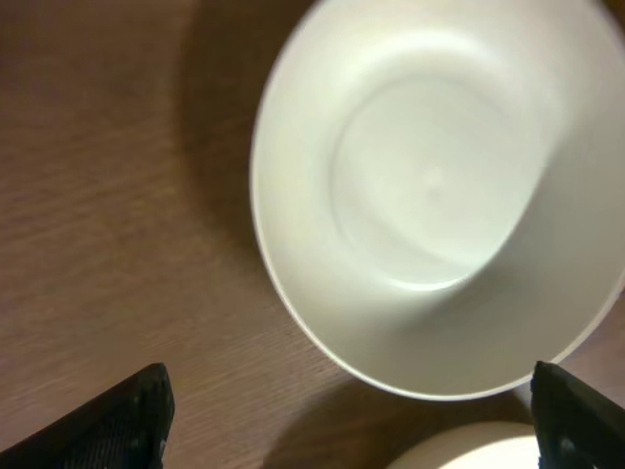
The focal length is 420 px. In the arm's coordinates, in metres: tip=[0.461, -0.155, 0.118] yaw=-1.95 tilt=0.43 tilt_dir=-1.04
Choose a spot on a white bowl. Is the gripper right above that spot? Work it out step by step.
White bowl: pixel (451, 196)
Spot straight below the gripper: (293, 306)
Offset right in the image: about 0.095 m
Offset up in the image: about 0.043 m
Image right, in the arm's axes = (cos(yaw), sin(yaw)) = (cos(-1.95), sin(-1.95)) = (-0.370, -0.929)
Image up, in the arm's axes = (-sin(yaw), cos(yaw)) = (0.929, -0.370)
Move = offset right * image right + offset up * image up = 0.095 * (-0.370, -0.929) + 0.043 * (0.929, -0.370) = (0.005, -0.104) m
Goal = tip + move = (0.461, -0.155) + (0.005, -0.104) = (0.466, -0.259) m
Distance to move = sqrt(0.005^2 + (-0.104)^2) = 0.104 m
Lined up (within 0.02 m)? 0.104 >= 0.02, so no
